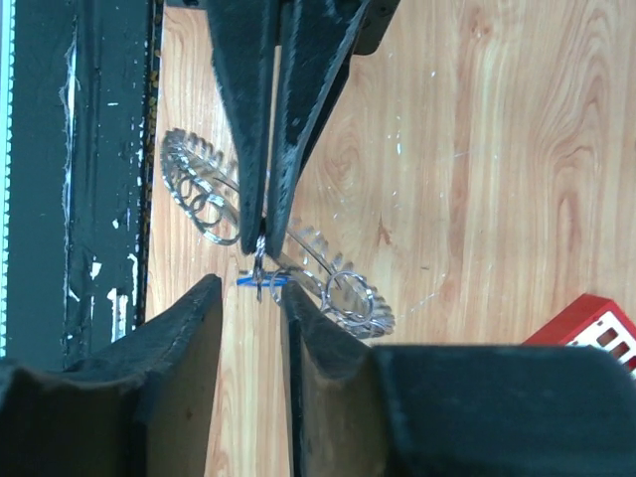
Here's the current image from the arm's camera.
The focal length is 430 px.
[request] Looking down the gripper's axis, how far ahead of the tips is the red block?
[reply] 79mm
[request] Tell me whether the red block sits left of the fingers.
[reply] no
